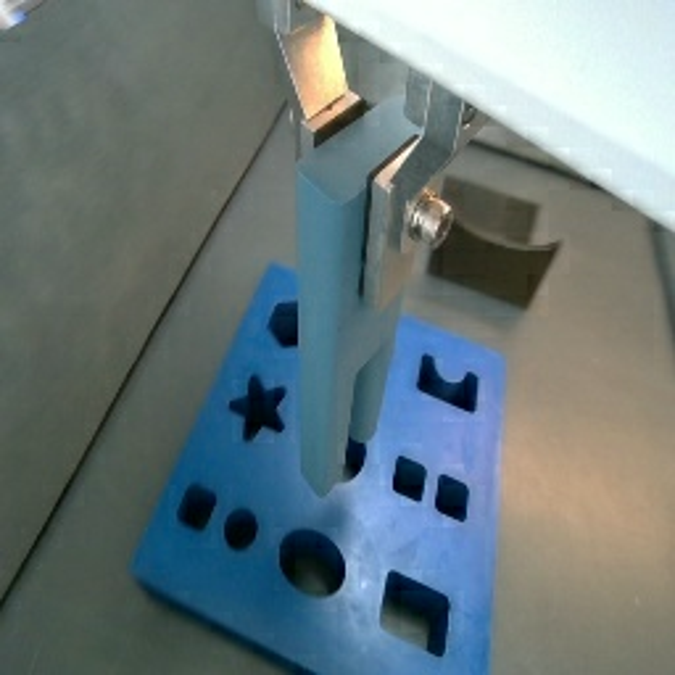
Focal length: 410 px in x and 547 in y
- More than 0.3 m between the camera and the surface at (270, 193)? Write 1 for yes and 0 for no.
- 1
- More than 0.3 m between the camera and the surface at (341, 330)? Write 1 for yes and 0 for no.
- 0
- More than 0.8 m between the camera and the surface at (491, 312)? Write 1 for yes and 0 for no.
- 0
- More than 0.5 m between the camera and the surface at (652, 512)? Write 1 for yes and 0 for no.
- 0
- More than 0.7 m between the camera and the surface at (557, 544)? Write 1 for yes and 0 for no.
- 0
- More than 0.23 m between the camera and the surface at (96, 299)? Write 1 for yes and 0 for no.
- 1
